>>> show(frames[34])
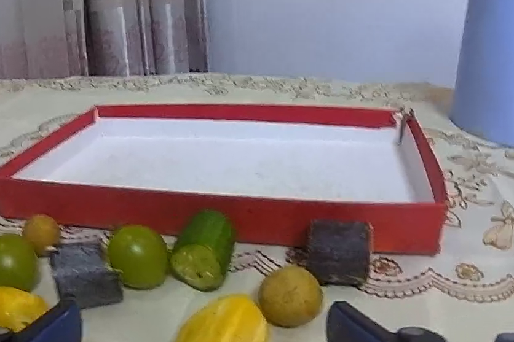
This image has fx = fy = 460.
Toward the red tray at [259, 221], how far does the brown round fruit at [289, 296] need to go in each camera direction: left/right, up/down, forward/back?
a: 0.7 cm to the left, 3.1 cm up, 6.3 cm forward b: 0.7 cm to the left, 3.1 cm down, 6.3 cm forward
a
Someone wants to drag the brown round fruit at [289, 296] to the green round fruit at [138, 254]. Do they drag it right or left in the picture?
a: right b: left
b
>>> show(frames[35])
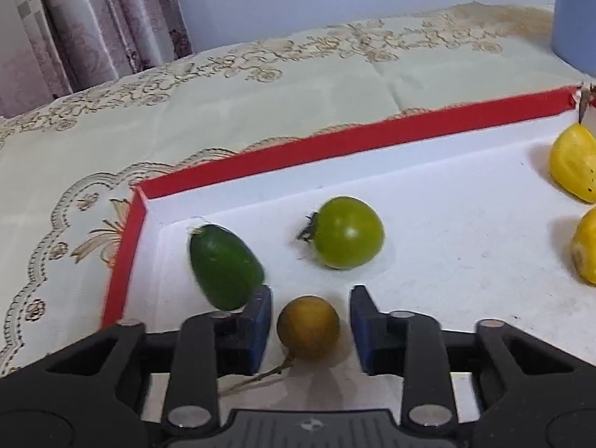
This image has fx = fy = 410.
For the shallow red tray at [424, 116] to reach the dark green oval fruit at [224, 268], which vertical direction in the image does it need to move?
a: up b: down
b
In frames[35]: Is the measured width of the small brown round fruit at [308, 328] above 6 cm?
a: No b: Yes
a
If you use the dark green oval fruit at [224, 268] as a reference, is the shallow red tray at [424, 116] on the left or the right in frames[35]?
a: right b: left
a
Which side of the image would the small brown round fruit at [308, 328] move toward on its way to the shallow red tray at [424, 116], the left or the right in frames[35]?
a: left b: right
b
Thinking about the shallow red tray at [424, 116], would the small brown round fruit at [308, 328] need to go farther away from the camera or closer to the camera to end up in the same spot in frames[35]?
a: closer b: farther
b
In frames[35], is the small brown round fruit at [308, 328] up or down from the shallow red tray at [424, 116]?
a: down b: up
a
